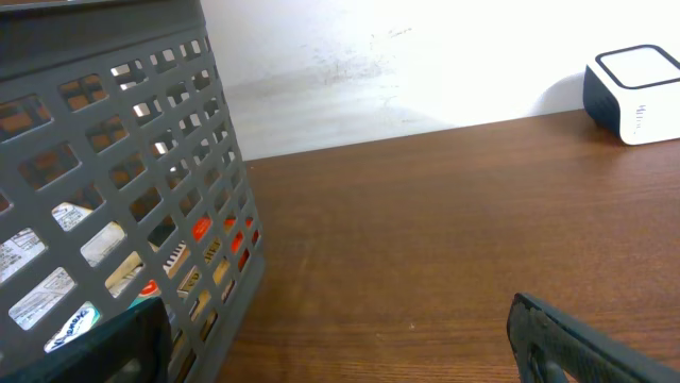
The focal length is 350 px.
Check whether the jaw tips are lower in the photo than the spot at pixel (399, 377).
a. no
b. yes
a

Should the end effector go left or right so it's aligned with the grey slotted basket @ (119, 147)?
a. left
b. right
a

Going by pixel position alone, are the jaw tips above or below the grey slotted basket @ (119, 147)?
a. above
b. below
b

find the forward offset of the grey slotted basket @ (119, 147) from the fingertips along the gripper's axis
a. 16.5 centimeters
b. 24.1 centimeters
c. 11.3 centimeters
c

